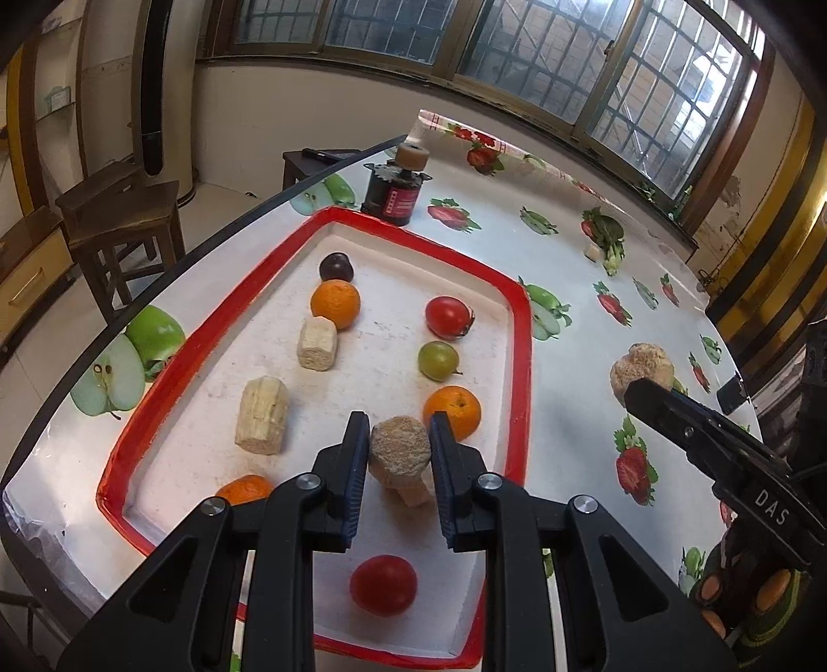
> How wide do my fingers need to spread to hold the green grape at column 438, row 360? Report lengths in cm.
2.8 centimetres
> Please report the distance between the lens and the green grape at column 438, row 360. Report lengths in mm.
209 millimetres
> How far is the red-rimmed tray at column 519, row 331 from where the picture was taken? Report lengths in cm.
26.0 centimetres
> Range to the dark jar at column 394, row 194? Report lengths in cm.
30.8 centimetres
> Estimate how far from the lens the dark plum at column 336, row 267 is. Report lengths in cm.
23.7 centimetres
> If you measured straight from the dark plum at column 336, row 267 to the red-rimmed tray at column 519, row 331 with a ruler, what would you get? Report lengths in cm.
16.1 centimetres
